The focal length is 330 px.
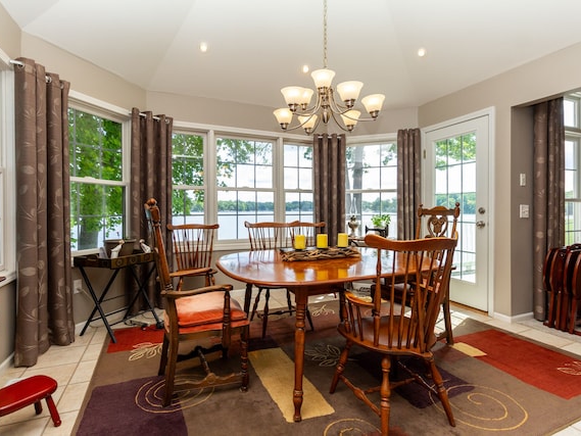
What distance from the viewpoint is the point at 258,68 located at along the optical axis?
148 inches

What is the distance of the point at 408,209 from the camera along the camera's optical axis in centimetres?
423

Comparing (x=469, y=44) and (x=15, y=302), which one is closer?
(x=15, y=302)

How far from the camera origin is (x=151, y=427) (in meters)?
1.66

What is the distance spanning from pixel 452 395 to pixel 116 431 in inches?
72.1

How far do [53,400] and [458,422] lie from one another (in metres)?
2.19

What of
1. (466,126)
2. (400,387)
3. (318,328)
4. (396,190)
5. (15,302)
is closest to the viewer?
(400,387)

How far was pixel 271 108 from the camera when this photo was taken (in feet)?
14.3

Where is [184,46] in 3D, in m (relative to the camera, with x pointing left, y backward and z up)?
(1.07, -3.37, 1.73)

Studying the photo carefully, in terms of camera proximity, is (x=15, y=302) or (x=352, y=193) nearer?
(x=15, y=302)

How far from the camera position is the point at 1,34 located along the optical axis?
2.25 meters

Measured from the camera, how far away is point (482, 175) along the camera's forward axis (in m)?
3.49

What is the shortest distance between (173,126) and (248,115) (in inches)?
37.7

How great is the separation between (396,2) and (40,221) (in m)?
3.54

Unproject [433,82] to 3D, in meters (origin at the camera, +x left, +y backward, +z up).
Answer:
(-1.61, -3.79, 1.53)

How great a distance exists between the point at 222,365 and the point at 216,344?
266 mm

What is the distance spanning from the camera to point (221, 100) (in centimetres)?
406

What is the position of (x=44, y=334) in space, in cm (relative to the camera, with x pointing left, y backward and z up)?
(186, -251, -88)

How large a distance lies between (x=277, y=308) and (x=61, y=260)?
2044 mm

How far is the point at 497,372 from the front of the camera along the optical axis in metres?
2.24

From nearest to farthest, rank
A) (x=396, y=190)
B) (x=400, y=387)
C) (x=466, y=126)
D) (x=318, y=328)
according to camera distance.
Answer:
(x=400, y=387) < (x=318, y=328) < (x=466, y=126) < (x=396, y=190)

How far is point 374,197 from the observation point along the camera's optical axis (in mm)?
4638

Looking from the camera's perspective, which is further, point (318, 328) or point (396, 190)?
point (396, 190)
